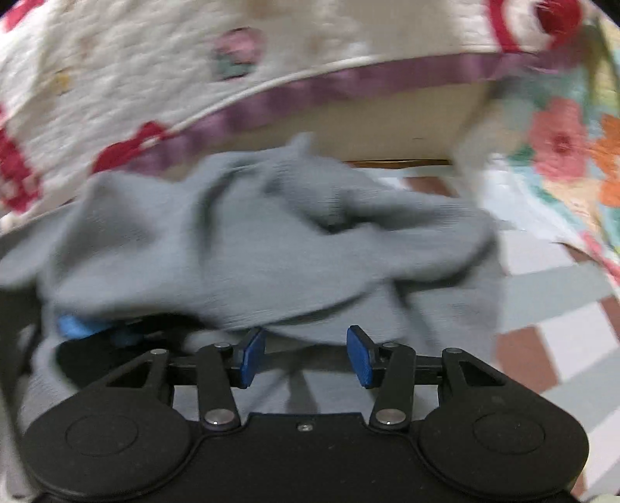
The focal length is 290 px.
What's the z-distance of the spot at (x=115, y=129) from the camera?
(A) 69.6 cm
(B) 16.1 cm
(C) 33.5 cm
C
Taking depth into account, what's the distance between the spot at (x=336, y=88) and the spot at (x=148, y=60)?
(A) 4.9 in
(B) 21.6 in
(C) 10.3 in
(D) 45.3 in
C
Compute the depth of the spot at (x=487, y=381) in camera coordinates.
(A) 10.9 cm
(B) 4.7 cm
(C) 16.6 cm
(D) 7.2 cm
D
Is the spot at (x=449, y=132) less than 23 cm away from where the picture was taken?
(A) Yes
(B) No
B
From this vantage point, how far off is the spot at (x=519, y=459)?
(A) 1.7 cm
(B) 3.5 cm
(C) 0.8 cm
B
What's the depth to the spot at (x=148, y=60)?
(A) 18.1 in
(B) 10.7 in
B
